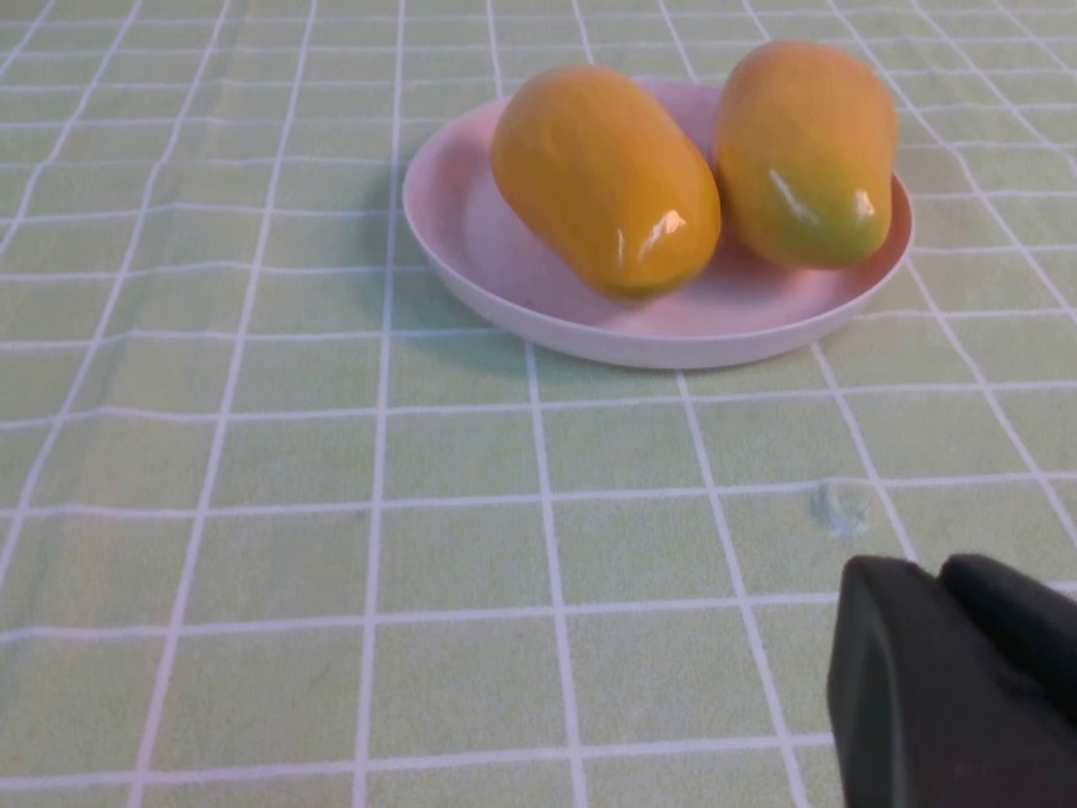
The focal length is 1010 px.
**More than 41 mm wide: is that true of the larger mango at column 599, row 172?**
yes

